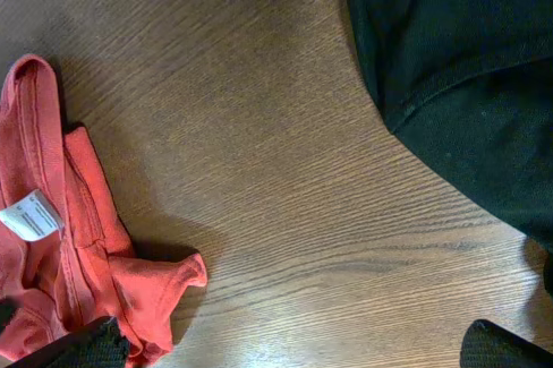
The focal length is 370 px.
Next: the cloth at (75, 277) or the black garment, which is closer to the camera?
black garment
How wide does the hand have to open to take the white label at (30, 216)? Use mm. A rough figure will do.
35
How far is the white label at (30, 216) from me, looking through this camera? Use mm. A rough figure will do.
255
